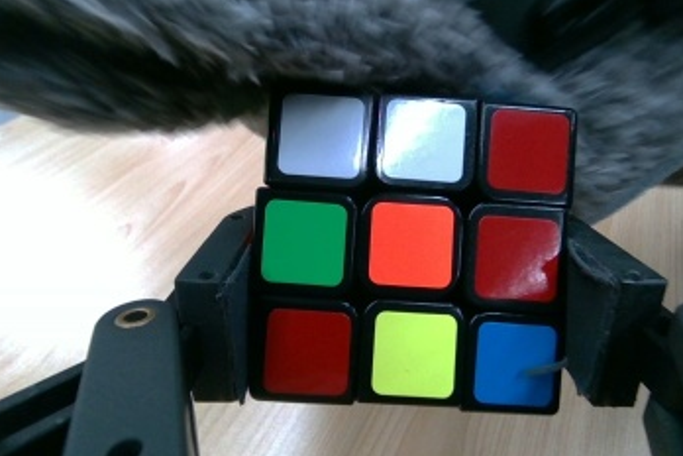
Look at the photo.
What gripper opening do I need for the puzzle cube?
6.1 centimetres.
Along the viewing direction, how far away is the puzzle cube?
8.3 centimetres.
